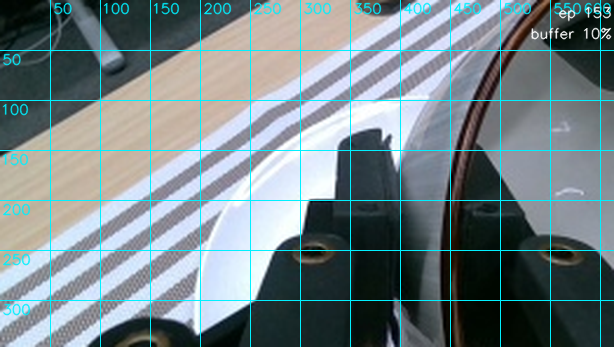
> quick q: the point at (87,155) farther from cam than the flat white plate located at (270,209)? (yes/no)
yes
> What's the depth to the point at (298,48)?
approximately 0.379 m
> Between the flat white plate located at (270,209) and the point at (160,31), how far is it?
approximately 1.592 m
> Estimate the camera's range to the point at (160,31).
approximately 1.712 m
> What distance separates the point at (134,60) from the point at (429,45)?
approximately 1.457 m
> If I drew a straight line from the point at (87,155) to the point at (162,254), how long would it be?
approximately 0.114 m
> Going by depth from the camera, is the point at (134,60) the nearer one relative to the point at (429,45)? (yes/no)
no
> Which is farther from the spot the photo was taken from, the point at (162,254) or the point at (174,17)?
the point at (174,17)
